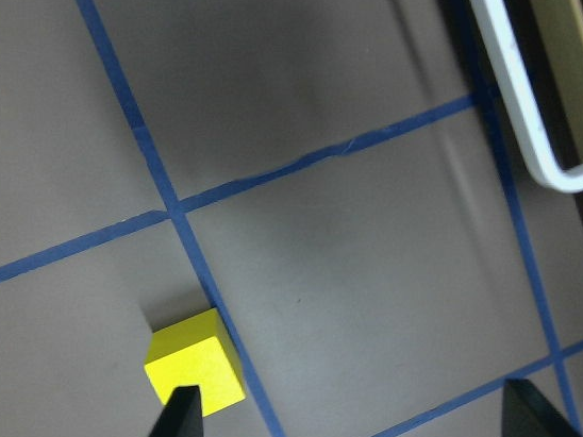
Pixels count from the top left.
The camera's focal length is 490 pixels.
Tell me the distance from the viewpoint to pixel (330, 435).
0.387 m
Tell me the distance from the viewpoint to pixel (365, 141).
0.352 m
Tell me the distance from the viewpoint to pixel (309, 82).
0.339 m
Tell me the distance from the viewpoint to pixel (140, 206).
0.336 m
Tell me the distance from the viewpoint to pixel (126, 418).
0.360 m
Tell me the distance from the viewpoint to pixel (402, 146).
0.356 m
